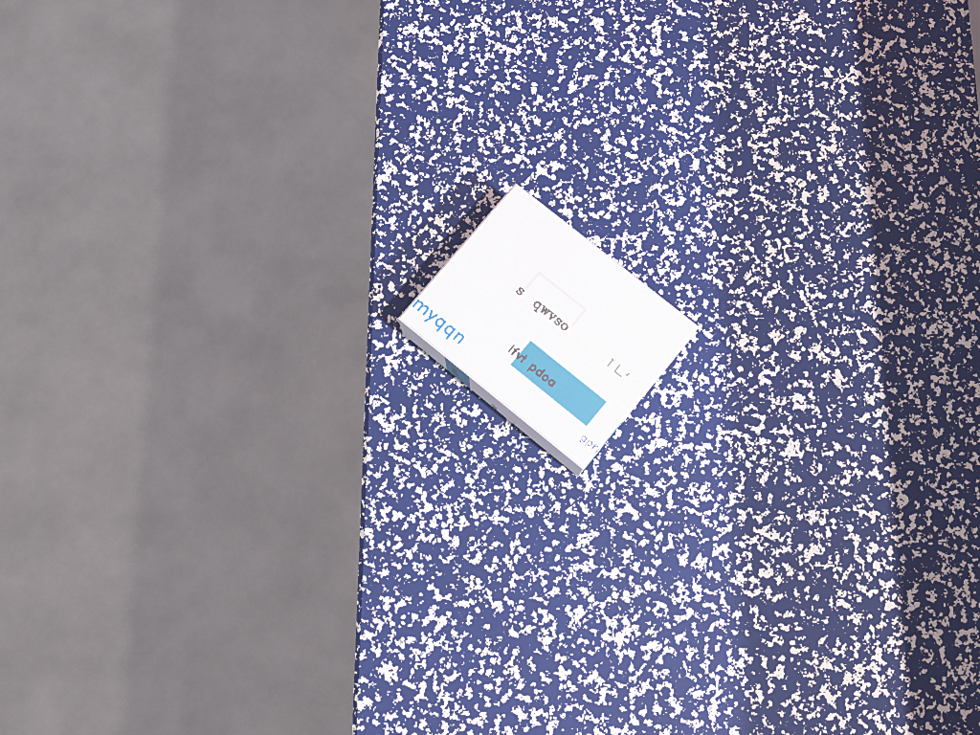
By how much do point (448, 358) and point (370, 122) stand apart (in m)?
0.812

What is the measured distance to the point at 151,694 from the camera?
1.100 meters

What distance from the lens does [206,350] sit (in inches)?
45.83

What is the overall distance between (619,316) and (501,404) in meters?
0.055

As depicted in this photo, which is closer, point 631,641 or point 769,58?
point 631,641

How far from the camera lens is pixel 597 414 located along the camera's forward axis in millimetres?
439

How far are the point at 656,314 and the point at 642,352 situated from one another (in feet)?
0.051

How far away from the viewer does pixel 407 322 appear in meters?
0.446

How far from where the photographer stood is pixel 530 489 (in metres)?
0.459

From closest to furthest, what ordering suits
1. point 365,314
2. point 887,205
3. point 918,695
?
1. point 918,695
2. point 887,205
3. point 365,314

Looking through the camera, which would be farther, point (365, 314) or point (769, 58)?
point (365, 314)

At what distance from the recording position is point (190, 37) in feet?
4.035

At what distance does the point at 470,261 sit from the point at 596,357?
59 mm

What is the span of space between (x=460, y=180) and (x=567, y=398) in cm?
10.5

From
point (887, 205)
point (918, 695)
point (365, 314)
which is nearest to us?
point (918, 695)

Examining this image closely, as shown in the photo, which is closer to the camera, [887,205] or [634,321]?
[634,321]

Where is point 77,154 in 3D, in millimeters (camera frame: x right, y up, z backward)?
(-413, 213, -1205)

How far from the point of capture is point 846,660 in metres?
0.446

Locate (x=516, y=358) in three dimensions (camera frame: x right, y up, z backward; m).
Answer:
(0.010, 0.003, -0.443)

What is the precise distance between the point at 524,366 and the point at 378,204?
0.096 m

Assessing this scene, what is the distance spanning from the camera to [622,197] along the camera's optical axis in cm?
48.3

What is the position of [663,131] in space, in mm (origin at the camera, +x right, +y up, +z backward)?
(71, 96, -488)

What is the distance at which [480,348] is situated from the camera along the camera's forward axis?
44.4 centimetres
